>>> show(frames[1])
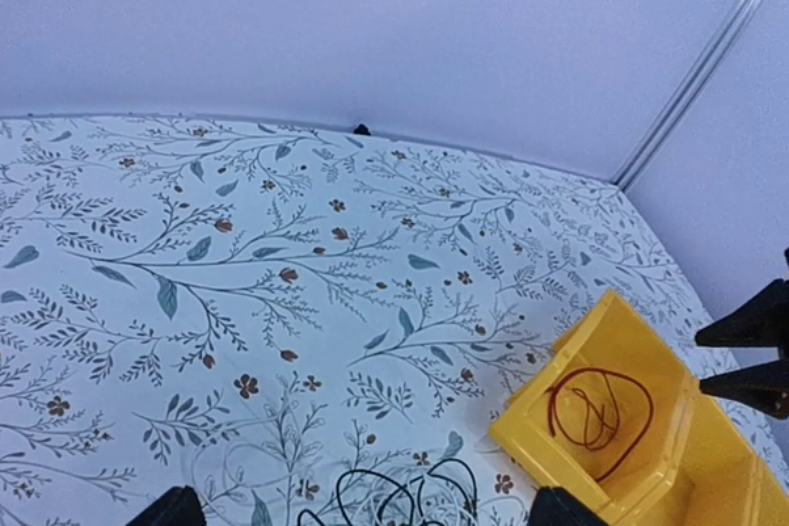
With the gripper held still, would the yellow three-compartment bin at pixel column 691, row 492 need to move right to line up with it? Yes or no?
no
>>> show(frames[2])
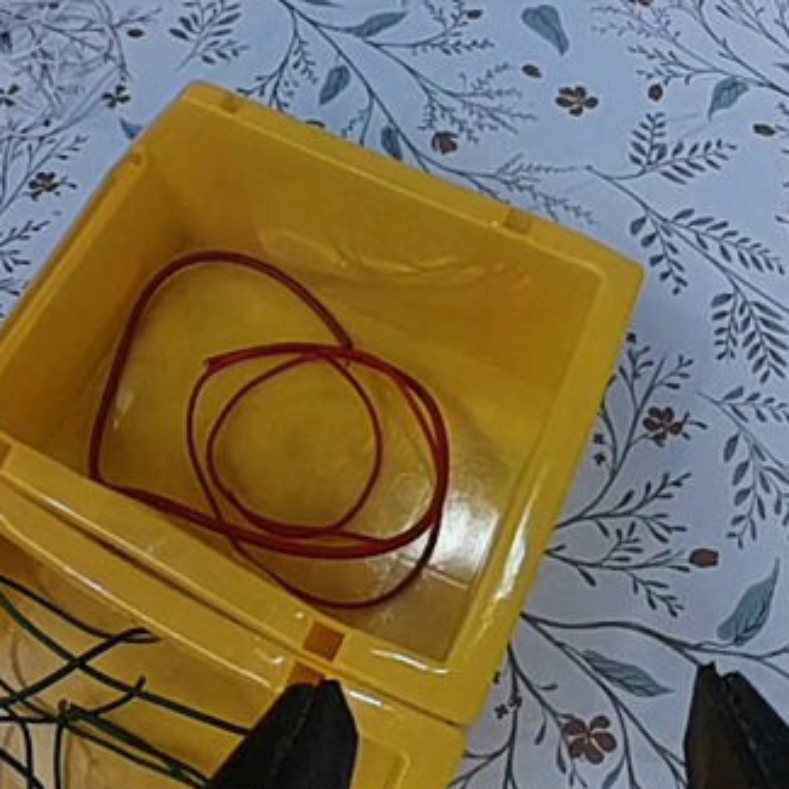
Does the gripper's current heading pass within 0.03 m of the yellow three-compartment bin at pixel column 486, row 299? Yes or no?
yes
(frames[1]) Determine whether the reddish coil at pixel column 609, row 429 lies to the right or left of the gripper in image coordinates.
right
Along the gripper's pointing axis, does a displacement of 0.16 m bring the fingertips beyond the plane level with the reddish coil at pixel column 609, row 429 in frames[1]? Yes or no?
no
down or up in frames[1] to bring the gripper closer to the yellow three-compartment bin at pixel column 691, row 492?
down
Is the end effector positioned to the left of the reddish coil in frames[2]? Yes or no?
no
